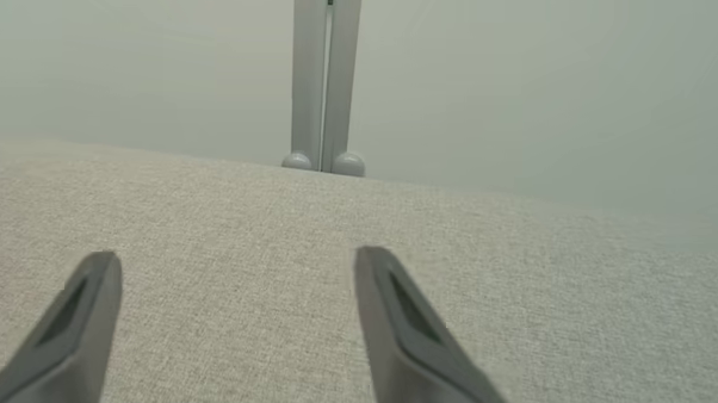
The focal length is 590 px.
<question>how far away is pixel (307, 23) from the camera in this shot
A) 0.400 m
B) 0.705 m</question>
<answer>B)</answer>
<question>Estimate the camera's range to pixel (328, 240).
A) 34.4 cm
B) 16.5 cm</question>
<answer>A)</answer>
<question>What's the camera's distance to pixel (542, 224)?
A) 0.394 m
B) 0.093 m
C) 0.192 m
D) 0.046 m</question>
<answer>A)</answer>
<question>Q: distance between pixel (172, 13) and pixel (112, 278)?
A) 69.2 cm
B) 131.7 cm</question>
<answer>A)</answer>
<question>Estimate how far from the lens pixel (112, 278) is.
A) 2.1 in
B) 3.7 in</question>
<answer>B)</answer>
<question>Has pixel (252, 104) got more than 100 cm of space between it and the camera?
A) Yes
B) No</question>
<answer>B)</answer>
